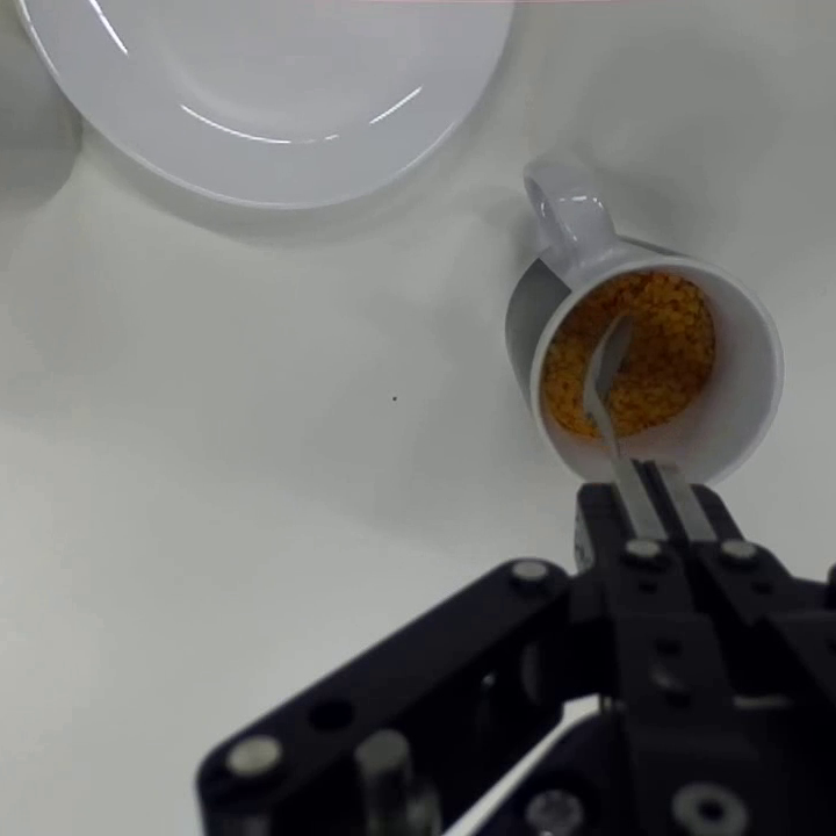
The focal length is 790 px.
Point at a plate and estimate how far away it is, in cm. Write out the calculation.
Location: (280, 100)
Opposite edges: (74, 104), (475, 104)
Size in the image = 475 - 74 = 401 px
True size: about 15.7 cm
Depth = focal length * true size / size in the image = 790 * 15.7 / 401 = 30.9 cm
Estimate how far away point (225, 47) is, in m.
0.32
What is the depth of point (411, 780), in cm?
8.9
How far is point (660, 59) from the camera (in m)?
0.34
